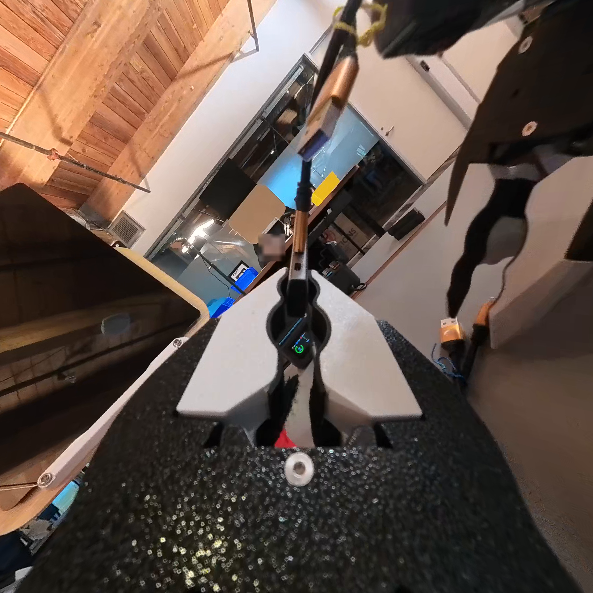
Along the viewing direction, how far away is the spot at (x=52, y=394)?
321 millimeters
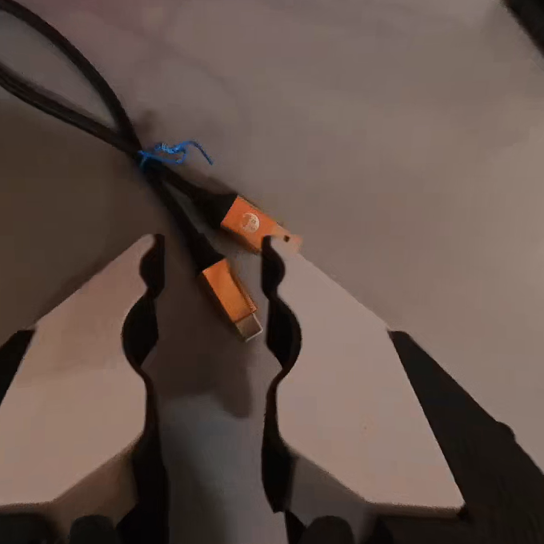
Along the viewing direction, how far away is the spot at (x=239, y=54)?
198 millimeters
